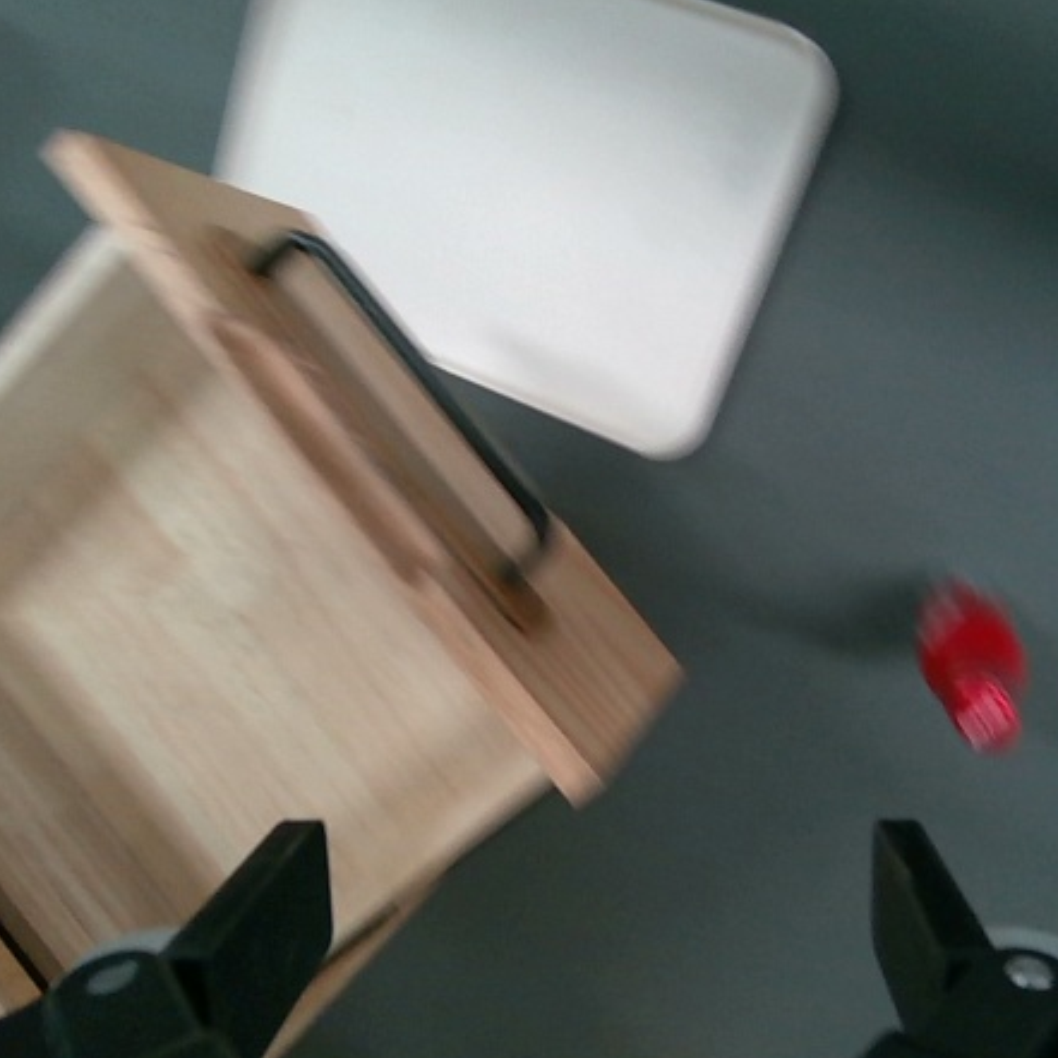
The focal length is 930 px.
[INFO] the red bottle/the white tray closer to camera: the red bottle
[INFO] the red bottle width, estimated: 5.1 centimeters
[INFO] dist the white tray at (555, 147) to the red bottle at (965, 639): 39.4 centimeters
